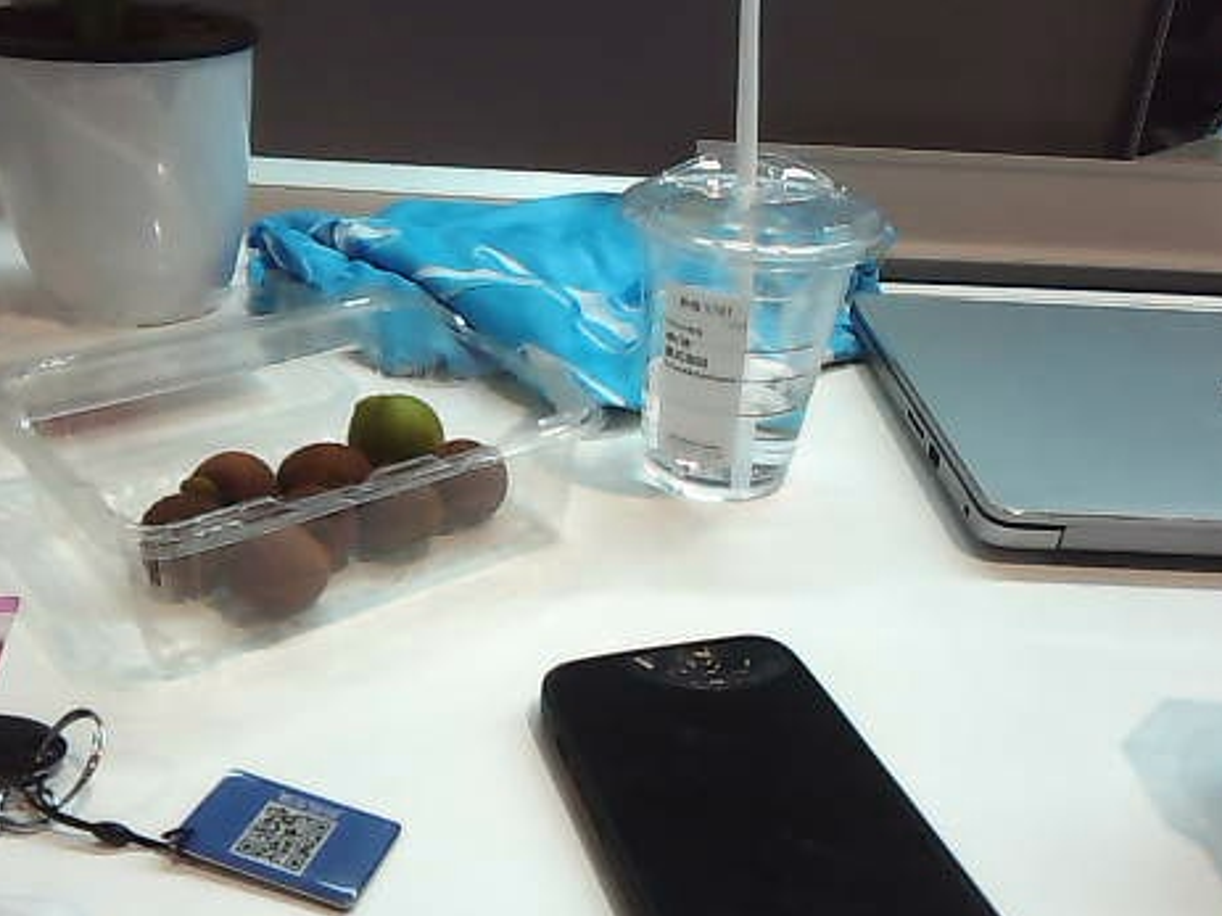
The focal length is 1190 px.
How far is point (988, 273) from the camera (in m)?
0.738
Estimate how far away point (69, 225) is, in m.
0.535
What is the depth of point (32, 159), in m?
0.517
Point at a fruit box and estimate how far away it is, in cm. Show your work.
Pixel: (112, 423)
Edge pixels: (53, 530), (561, 361)
Apparent size = √((561 - 53)² + (530 - 361)²) = 535 px
Actual size ≈ 21.3 cm
Depth = focal length · actual size / apparent size = 1190 · 21.3 / 535 = 47.4 cm
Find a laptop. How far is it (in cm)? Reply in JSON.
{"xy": [1075, 426], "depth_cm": 49.0}
